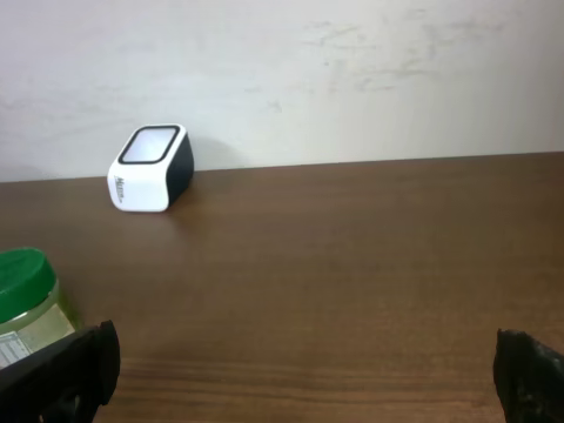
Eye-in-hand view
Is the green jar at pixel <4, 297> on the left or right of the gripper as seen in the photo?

left

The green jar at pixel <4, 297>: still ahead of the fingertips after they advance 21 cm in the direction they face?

No.

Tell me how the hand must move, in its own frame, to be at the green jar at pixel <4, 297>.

20.7 cm left, 9.5 cm down, 14.2 cm forward.

